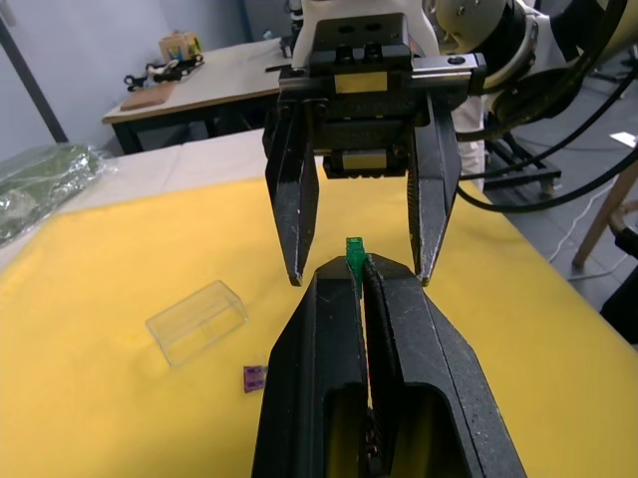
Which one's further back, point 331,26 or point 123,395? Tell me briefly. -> point 123,395
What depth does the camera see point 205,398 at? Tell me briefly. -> Roughly 24.7 cm.
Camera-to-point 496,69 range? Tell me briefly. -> 27.3 cm from the camera.
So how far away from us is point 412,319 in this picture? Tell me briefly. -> Point 412,319 sits about 7.0 cm away.
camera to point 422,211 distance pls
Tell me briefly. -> I'd estimate 12.3 cm.
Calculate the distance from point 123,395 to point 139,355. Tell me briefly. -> About 3.2 cm.
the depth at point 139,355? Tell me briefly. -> I'd say 28.7 cm.
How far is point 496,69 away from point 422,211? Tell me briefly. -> Around 20.7 cm.
